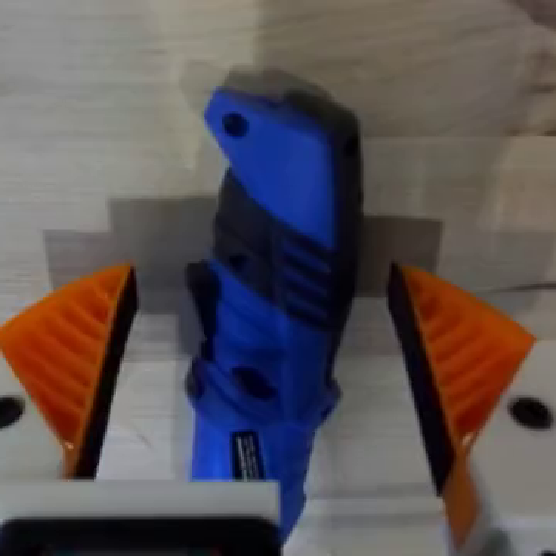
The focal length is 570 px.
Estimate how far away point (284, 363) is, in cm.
18.1
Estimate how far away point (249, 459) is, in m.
0.210
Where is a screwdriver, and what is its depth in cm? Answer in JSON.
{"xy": [277, 294], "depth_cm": 17.3}
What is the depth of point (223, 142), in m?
0.182
